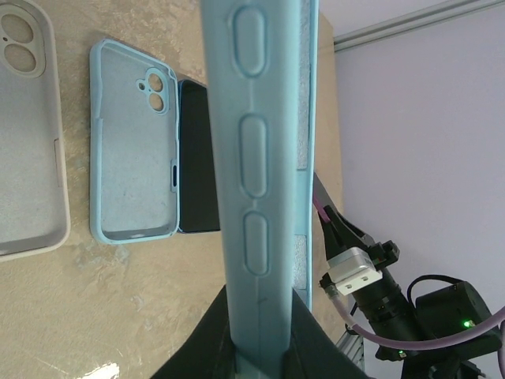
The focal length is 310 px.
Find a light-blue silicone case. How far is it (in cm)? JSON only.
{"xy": [262, 41], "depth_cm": 3.9}
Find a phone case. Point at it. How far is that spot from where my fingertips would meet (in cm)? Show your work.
Where the fingertips would meet: pixel (257, 299), depth ~ 9.5 cm
Phone case: pixel (134, 201), depth ~ 24.4 cm
Ahead = object depth - fingertip depth = 24.4 - 9.5 = 14.9 cm
Right of the fingertips ~ -9.6 cm
Down from the fingertips ~ -2.5 cm
Straight-line distance = sqrt(ahead**2 + right**2 + down**2) = sqrt(14.9**2 + (-9.6)**2 + (-2.5)**2) = 17.9 cm
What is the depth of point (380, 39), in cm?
73.2
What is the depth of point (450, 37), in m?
0.660
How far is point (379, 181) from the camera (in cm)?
74.1
